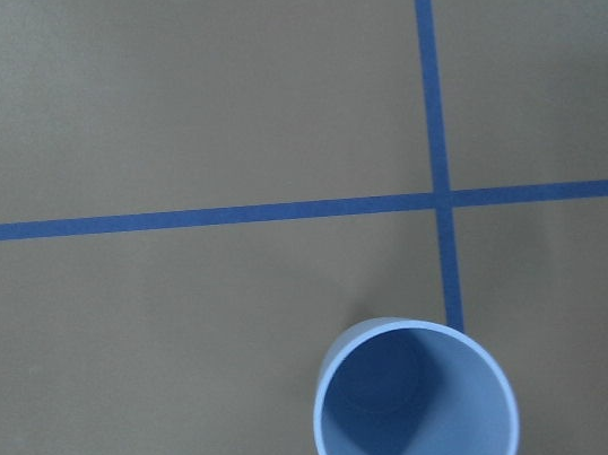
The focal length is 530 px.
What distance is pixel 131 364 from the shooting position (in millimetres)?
311

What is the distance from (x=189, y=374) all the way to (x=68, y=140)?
16.1 centimetres

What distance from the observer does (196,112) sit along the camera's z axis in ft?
1.055

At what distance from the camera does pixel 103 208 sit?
1.039ft

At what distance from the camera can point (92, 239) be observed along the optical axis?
315 millimetres

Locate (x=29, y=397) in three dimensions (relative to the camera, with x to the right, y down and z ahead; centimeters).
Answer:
(-16.5, 10.3, 30.8)

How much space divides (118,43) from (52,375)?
207 millimetres

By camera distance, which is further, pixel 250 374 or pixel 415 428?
pixel 250 374

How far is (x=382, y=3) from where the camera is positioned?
12.90 inches

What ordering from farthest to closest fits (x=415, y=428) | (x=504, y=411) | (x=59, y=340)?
(x=59, y=340) > (x=415, y=428) > (x=504, y=411)

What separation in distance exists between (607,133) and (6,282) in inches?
14.76

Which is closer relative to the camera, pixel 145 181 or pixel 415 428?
pixel 415 428

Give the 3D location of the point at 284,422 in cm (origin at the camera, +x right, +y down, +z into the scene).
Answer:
(-1.2, 11.6, 31.0)

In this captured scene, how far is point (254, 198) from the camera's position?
318 mm

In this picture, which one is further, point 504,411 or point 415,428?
point 415,428

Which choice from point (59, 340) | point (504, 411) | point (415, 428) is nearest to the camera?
point (504, 411)

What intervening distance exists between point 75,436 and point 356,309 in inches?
7.27

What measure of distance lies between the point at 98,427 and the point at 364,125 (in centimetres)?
24.2

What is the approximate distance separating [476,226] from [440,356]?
0.087 m

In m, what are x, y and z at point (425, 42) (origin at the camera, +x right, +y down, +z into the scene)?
(0.074, -0.113, 0.326)

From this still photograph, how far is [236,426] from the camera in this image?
1.015 feet

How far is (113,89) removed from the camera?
0.322 metres

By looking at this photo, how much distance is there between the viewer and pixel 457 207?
31.9 cm
